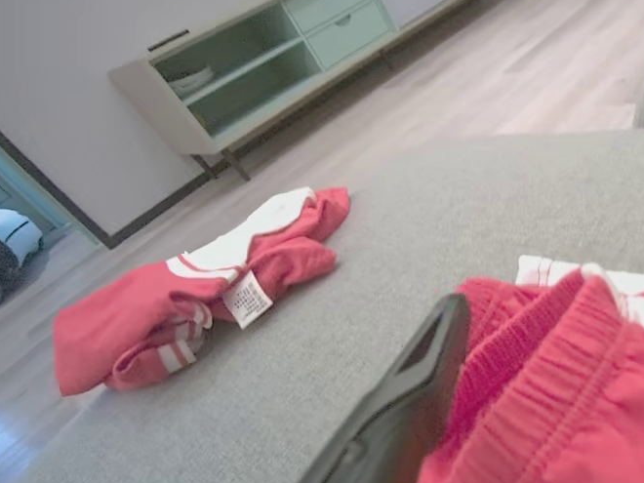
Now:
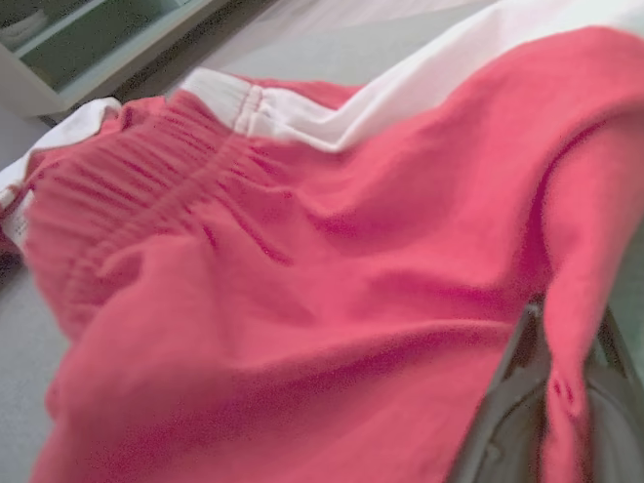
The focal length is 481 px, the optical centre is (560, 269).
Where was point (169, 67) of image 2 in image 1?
[301, 122]
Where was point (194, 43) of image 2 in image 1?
[326, 102]
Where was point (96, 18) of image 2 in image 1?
[251, 76]
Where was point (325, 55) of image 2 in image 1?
[494, 172]
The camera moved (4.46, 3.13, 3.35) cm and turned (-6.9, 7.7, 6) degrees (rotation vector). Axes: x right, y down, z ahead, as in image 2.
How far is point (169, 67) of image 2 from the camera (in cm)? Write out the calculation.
In image 1: (301, 122)
Lens distortion: too large to triangulate
Depth ≈ 182.9 cm
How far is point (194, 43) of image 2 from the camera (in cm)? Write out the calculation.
In image 1: (326, 102)
Lens distortion: too large to triangulate
Depth ≈ 197.3 cm
